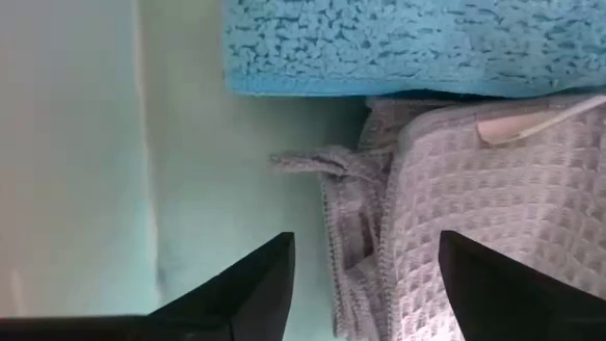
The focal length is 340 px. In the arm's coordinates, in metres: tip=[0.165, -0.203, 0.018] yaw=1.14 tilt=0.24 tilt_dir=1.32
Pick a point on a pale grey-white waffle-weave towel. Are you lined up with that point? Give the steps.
Pale grey-white waffle-weave towel: pixel (499, 209)
Spot straight below the gripper: (366, 239)
Error right in the picture ≈ 0.049 m
Error up in the picture ≈ 0.007 m
Picture right, in the arm's axes = (cos(yaw), sin(yaw)) = (cos(1.14), sin(1.14)) = (0.418, 0.909)
Picture up, in the arm's axes = (-sin(yaw), cos(yaw)) = (-0.909, 0.418)
Move = error right · picture right + error up · picture up = 0.049 · (0.418, 0.909) + 0.007 · (-0.909, 0.418) = (0.014, 0.047) m
Target = tip + move = (0.165, -0.203) + (0.014, 0.047) = (0.179, -0.156) m
Distance to move = √(0.014² + 0.047²) = 0.049 m
Lined up (within 0.02 m)? 0.049 ≥ 0.02, so no
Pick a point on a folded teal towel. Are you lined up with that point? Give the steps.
Folded teal towel: pixel (437, 47)
Spot straight below the gripper: (366, 239)
Error right in the picture ≈ 0.015 m
Error up in the picture ≈ 0.060 m
Picture right, in the arm's axes = (cos(yaw), sin(yaw)) = (cos(1.14), sin(1.14)) = (0.418, 0.909)
Picture up, in the arm's axes = (-sin(yaw), cos(yaw)) = (-0.909, 0.418)
Move = error right · picture right + error up · picture up = 0.015 · (0.418, 0.909) + 0.060 · (-0.909, 0.418) = (-0.048, 0.039) m
Target = tip + move = (0.165, -0.203) + (-0.048, 0.039) = (0.117, -0.164) m
Distance to move = √((-0.048)² + 0.039²) = 0.062 m
Lined up (within 0.02 m)? 0.062 ≥ 0.02, so no
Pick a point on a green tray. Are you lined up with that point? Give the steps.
Green tray: pixel (188, 156)
Spot straight below the gripper: (366, 239)
Error right in the picture ≈ -0.057 m
Error up in the picture ≈ 0.026 m
Picture right, in the arm's axes = (cos(yaw), sin(yaw)) = (cos(1.14), sin(1.14)) = (0.418, 0.909)
Picture up, in the arm's axes = (-sin(yaw), cos(yaw)) = (-0.909, 0.418)
Move = error right · picture right + error up · picture up = -0.057 · (0.418, 0.909) + 0.026 · (-0.909, 0.418) = (-0.047, -0.041) m
Target = tip + move = (0.165, -0.203) + (-0.047, -0.041) = (0.118, -0.244) m
Distance to move = √((-0.047)² + (-0.041)²) = 0.062 m
Lined up (within 0.02 m)? 0.062 ≥ 0.02, so no
